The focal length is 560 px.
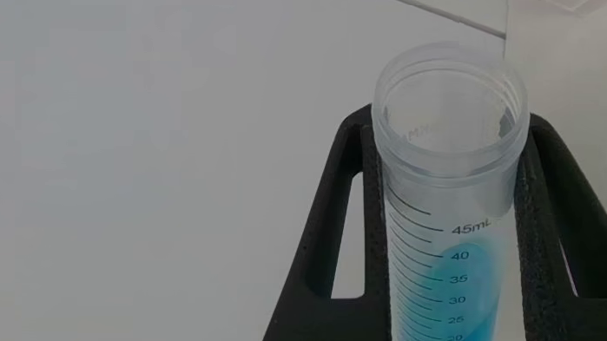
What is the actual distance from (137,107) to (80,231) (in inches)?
3.22

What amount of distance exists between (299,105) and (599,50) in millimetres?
212

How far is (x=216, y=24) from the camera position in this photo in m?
0.397

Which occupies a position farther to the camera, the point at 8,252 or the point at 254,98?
the point at 254,98

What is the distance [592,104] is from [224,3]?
0.868 feet

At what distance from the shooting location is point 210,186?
37.2 cm

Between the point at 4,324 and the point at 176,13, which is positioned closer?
the point at 4,324

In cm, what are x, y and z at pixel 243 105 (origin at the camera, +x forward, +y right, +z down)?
(38.9, -3.8, -4.4)

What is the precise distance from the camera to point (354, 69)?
1.358 feet

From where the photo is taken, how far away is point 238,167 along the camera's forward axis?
37.8cm

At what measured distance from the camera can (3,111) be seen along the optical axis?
0.354 m

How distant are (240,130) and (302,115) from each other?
0.044 metres

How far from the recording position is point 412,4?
44.2cm

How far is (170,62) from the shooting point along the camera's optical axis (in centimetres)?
38.4

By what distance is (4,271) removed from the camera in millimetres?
336

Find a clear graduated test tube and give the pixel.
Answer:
[446, 220]

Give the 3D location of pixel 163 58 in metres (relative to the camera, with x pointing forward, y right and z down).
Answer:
(0.383, -0.089, -0.074)
